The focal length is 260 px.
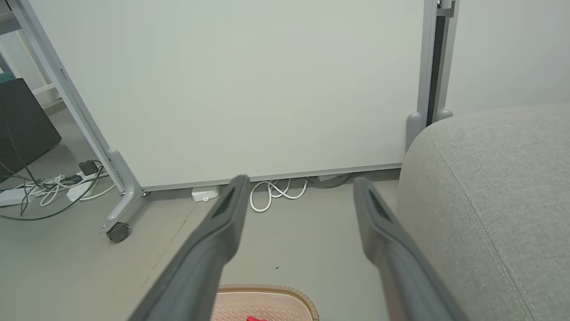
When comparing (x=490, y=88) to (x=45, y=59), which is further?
(x=45, y=59)

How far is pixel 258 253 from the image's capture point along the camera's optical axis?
0.699 m

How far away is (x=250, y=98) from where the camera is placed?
2.398ft

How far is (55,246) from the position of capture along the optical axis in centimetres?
89.9

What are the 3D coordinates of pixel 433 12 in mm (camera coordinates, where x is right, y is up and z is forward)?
(334, 334, 565)

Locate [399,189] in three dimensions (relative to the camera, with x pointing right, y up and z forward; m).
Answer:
(0.232, -0.059, 0.514)

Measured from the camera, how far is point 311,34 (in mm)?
625

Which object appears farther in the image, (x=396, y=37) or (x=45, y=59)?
(x=45, y=59)

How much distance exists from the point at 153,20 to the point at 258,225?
0.601 metres

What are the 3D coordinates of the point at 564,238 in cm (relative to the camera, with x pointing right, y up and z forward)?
(23.2, -6.5, 18.8)

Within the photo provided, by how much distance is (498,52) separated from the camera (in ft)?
1.907

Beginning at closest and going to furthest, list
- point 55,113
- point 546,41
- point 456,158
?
point 456,158
point 546,41
point 55,113

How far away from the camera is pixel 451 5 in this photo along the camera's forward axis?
0.550 meters

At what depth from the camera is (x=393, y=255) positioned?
67mm

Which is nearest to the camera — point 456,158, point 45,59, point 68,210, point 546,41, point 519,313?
point 519,313

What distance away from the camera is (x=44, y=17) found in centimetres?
68.6

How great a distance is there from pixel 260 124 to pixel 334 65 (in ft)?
0.864

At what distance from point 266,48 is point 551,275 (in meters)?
0.654

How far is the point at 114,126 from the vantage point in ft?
2.754

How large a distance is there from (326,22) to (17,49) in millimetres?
2670

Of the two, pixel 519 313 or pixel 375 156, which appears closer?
pixel 519 313

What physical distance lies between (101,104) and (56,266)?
1.705ft

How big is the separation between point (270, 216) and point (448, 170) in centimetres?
57.8
